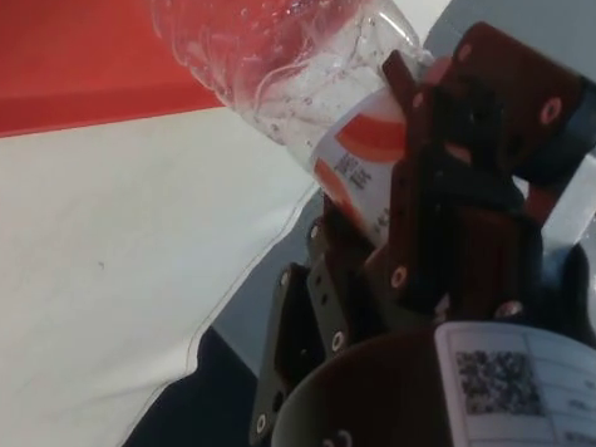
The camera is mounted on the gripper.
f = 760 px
[request] the depth at the point at column 272, row 175, in inches? Return JSON.
[reply] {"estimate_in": 24.1}
[request] the depth at the point at column 72, row 205, in inches? Return JSON.
[reply] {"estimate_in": 16.6}
[request] the depth at the point at column 52, row 50, in inches? Return JSON.
[reply] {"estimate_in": 12.3}
[request] the depth at the point at column 21, row 193, in inches? Return JSON.
[reply] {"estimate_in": 14.9}
[request] the depth at the point at column 225, row 224, in inches? Return JSON.
[reply] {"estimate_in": 24.4}
